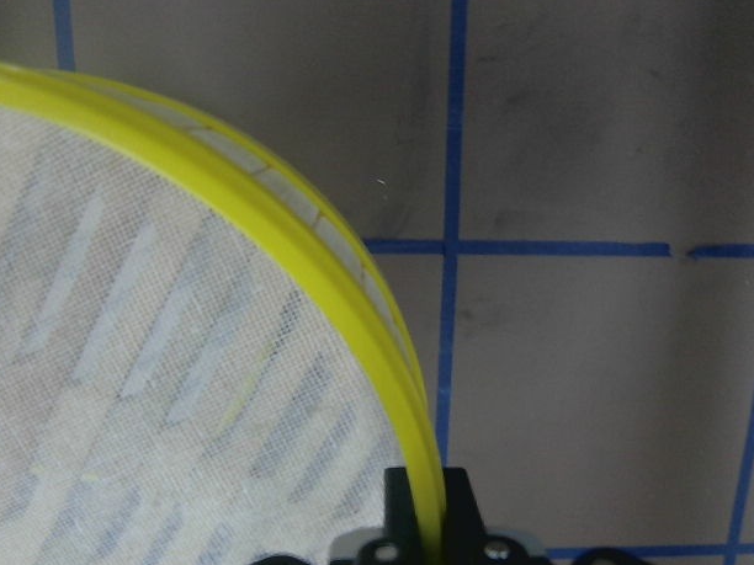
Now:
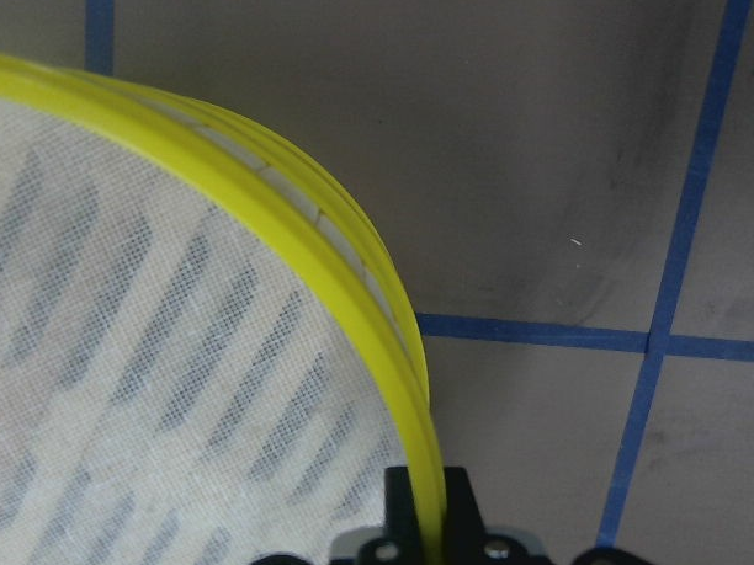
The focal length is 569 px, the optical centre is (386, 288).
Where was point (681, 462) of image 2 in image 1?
[487, 331]
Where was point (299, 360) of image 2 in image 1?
moved
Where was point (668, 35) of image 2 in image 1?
[416, 43]
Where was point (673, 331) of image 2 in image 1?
[460, 237]
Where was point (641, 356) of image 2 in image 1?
[441, 256]
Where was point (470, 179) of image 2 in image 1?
[303, 147]
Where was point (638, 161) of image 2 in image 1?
[412, 125]
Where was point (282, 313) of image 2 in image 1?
moved
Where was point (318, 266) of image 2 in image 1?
moved
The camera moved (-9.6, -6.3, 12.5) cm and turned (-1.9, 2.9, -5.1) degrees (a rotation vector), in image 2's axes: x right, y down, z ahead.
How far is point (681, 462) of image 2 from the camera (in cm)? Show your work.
In image 1: (487, 331)
Lens distortion: small
Without the rotation = (487, 331) rotated by (1.9, -2.9, 5.1) degrees = (454, 319)
Disparity in x = 454 - 681 = -227 px
Pixels from centre = 454 - 386 = 68 px
Depth = (focal length * move right - pixels from centre * move ahead) / disparity = (569 * (-9.6) - 68 * 12.5) / (-227) = (-5462.4 - 850) / (-227) = -6312.4 / (-227) = 27.8 cm
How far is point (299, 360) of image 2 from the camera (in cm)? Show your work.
In image 1: it moved, so can't triangulate
Depth: about 14.6 cm
